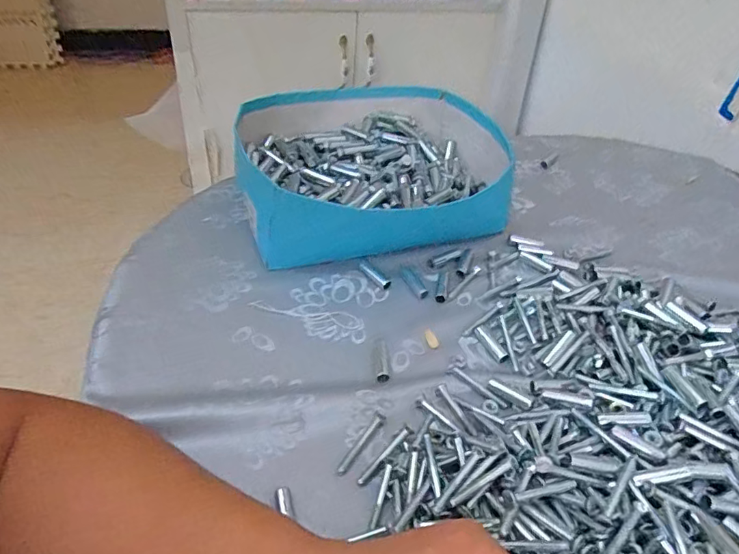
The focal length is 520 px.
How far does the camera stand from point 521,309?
502 mm

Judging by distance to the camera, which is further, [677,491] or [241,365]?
[241,365]

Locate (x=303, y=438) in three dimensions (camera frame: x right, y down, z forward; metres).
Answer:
(-0.050, 0.121, 0.387)

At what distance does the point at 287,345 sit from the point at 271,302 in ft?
0.178

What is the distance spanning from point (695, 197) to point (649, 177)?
2.54 inches

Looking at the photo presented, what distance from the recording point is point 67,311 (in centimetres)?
141.6

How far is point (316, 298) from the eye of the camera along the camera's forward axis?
1.647 feet

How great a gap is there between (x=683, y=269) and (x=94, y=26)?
2.683 m

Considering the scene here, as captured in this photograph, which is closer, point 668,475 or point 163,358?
point 668,475

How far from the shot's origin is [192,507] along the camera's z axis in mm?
276

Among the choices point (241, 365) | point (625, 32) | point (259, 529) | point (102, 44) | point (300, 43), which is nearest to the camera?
point (259, 529)

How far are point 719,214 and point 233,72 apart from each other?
1.059 m

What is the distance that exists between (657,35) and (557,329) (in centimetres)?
73.2

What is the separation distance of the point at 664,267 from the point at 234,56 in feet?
3.380

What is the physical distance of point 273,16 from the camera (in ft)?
3.593

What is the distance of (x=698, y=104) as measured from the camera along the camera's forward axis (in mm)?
842

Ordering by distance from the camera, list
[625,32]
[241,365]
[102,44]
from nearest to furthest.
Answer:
[241,365] → [625,32] → [102,44]

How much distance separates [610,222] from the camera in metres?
0.631

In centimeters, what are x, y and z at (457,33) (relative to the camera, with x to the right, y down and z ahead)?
(21.0, -58.3, 123.7)

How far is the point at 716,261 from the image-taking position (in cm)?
59.4

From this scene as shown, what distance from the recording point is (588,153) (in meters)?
0.762

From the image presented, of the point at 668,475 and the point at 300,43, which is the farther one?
the point at 300,43

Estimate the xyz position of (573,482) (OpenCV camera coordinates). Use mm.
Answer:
(140, 141, 353)
